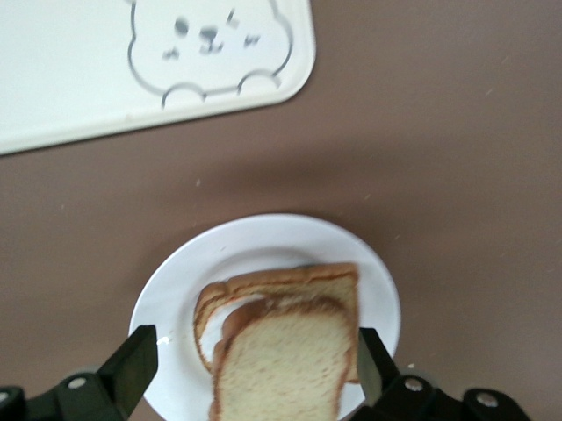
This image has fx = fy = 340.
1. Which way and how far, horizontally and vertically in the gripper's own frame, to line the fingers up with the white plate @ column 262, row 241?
You'd move 5 millimeters to the left and 25 millimeters up.
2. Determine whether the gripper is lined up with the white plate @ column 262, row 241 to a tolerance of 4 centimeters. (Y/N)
Y.
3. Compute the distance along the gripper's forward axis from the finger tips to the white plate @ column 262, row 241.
It's 105 millimeters.
